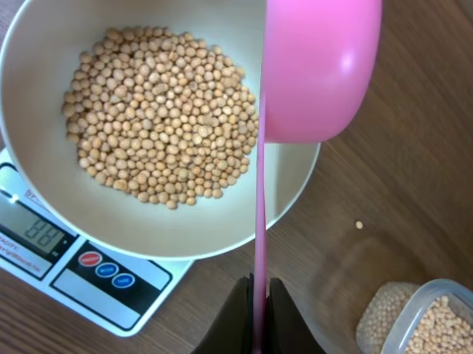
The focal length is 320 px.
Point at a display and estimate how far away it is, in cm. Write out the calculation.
Position in the image: (1, 209)
Edge pixels: (14, 234), (29, 209)
Size in pixels = sqrt((29 - 14)**2 + (234 - 209)**2) = 29 px
True size ~ 2.0 cm
Depth = focal length * true size / size in pixels = 320 * 2.0 / 29 = 22.1 cm
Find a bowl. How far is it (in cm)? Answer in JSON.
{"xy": [58, 28], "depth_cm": 17.0}
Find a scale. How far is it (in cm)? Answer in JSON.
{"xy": [115, 285], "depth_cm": 23.6}
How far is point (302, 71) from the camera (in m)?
0.106
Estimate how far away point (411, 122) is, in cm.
34.8
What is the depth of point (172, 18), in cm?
21.4
